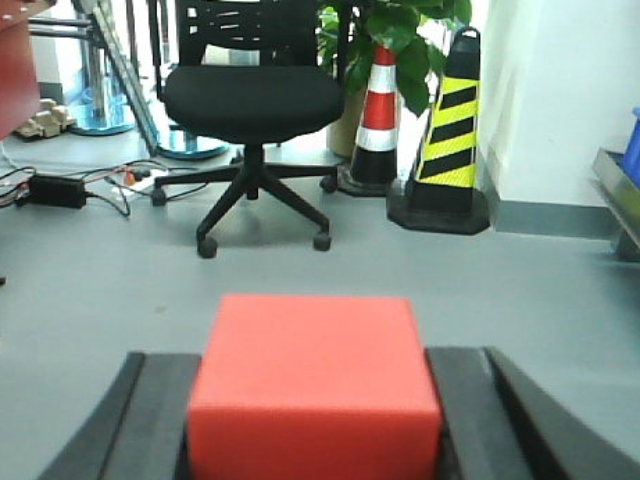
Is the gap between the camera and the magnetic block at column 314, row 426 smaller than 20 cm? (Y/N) Y
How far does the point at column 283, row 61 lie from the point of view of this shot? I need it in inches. 87.5 in
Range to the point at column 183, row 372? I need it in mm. 94 mm
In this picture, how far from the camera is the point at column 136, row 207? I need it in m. 2.240 m
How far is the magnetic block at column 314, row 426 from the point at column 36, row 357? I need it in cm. 166.2 cm
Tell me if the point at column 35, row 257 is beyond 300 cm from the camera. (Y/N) N
